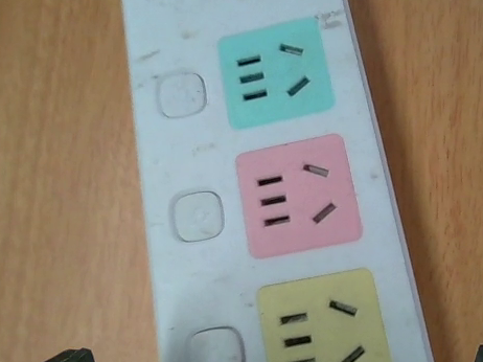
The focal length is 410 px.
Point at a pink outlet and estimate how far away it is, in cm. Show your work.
Location: (298, 191)
Edges: (244, 207), (353, 185)
Apparent span = sqrt((353 - 244)^2 + (207 - 185)^2) = 111 px
True span ≈ 3.3 cm
Distance from the camera = focal length * true span / apparent span = 410 * 3.3 / 111 = 12.2 cm
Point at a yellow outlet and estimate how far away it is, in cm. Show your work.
Location: (326, 341)
Edges: (265, 350), (383, 328)
Apparent span = sqrt((383 - 265)^2 + (350 - 328)^2) = 120 px
True span ≈ 3.3 cm
Distance from the camera = focal length * true span / apparent span = 410 * 3.3 / 120 = 11.3 cm
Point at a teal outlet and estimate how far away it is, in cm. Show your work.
Location: (273, 66)
Edges: (224, 84), (326, 62)
Apparent span = sqrt((326 - 224)^2 + (84 - 62)^2) = 104 px
True span ≈ 3.4 cm
Distance from the camera = focal length * true span / apparent span = 410 * 3.4 / 104 = 13.4 cm
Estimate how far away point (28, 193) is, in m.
0.170
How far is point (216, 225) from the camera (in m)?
0.125
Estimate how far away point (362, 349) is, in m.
0.113
